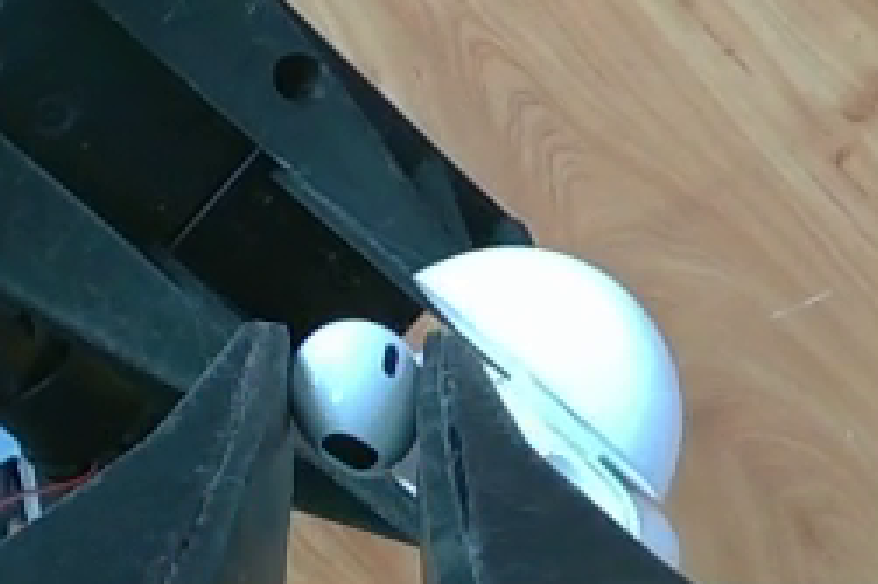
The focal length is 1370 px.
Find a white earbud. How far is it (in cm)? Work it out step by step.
Position in the image: (351, 368)
Edges: (353, 319), (353, 470)
Size in the image = 470 - 319 = 151 px
Actual size ≈ 1.5 cm
Depth = focal length · actual size / size in the image = 1370 · 1.5 / 151 = 13.6 cm
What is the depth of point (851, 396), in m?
0.446
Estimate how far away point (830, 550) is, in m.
0.417
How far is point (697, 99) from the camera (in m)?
0.552
